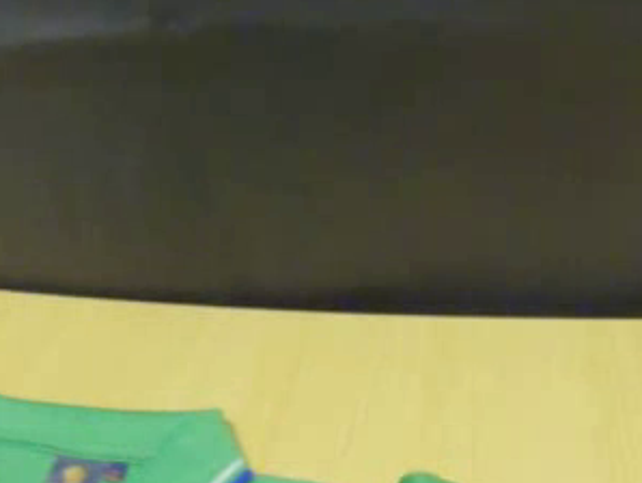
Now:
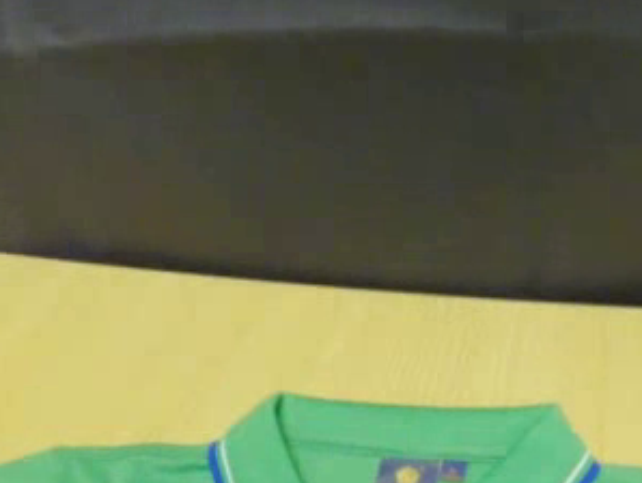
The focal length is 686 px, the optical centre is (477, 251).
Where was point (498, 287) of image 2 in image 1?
[208, 292]
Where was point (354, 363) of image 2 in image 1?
[59, 367]
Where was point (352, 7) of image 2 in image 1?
[32, 20]
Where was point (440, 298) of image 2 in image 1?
[153, 304]
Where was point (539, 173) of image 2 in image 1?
[214, 172]
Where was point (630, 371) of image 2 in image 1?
[315, 376]
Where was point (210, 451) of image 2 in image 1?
out of view
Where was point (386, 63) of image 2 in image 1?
[63, 71]
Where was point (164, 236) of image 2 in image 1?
out of view
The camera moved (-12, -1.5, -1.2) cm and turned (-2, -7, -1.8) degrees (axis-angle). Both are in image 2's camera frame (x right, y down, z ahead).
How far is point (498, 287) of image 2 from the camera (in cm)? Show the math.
Match in image 1: (208, 292)
Lens distortion: too large to triangulate
Depth ~ 40.1 cm
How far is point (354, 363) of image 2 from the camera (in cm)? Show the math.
Match in image 1: (59, 367)
Lens distortion: too large to triangulate
Depth ~ 35.4 cm
